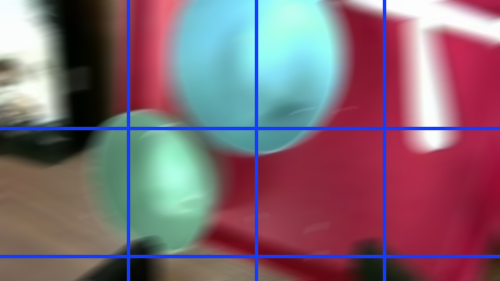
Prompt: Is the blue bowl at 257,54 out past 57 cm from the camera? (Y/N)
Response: N.

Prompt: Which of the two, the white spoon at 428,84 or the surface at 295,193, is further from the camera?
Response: The surface at 295,193.

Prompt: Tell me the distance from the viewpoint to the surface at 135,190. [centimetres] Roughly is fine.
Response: 30 cm.

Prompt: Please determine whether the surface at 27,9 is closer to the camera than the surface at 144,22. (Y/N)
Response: N.

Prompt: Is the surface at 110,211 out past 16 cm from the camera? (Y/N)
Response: Y.

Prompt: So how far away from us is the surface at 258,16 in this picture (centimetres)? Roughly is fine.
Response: 23 cm.

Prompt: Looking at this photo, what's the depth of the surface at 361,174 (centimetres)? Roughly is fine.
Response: 24 cm.

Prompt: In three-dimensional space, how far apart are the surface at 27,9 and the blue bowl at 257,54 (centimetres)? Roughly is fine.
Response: 26 cm.

